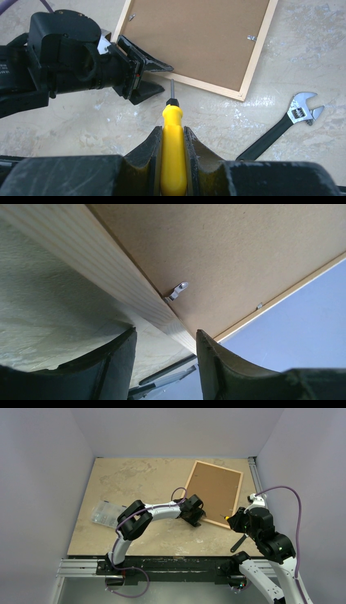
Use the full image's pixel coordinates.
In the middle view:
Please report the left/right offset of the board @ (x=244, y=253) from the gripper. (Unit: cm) 5.6 cm to the right.
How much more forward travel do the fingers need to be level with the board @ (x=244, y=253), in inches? About 1.0 in.
